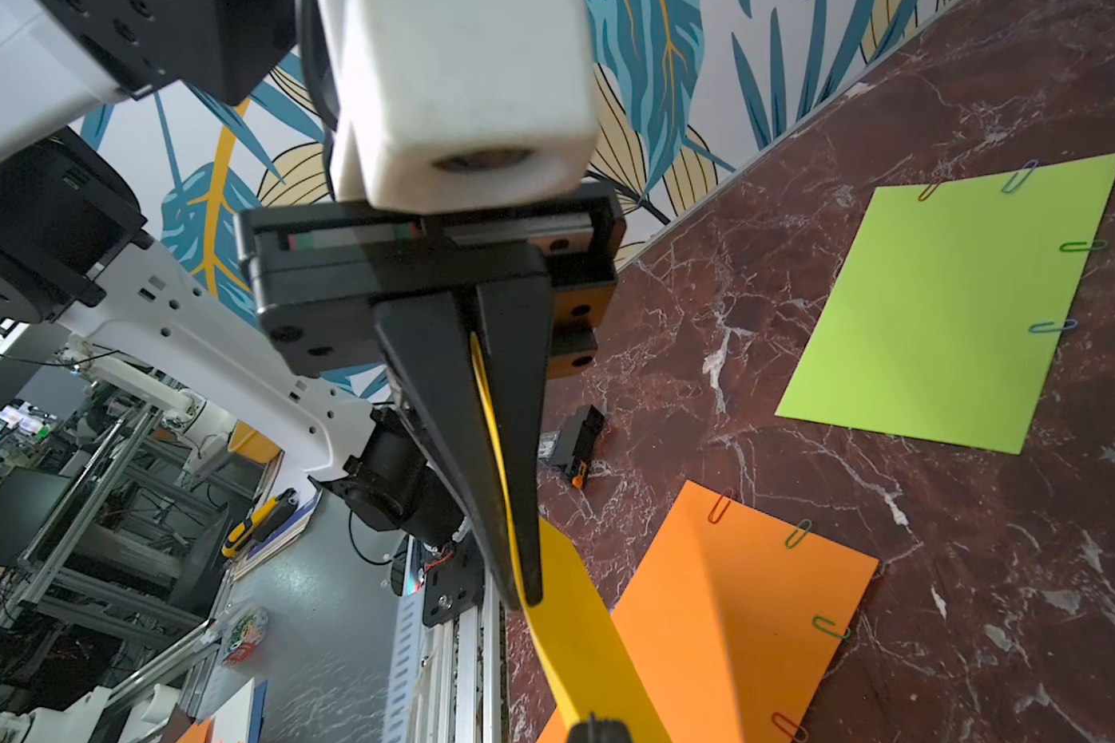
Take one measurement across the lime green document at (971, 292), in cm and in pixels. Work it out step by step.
Actual size ≈ 15.5 cm
Opposite edges: (850, 251), (1060, 323)
Size in pixels = √((1060 − 850)² + (323 − 251)²) = 222 px
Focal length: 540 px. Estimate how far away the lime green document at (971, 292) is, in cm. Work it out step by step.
Depth = focal length × actual size ÷ size in pixels = 540 × 15.5 ÷ 222 = 37.7 cm
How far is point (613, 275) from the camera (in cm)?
17.2
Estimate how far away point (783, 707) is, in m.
0.30
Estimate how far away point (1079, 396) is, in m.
0.29
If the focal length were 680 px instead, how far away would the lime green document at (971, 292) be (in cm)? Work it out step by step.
Depth = focal length × actual size ÷ size in pixels = 680 × 15.5 ÷ 222 = 47.5 cm
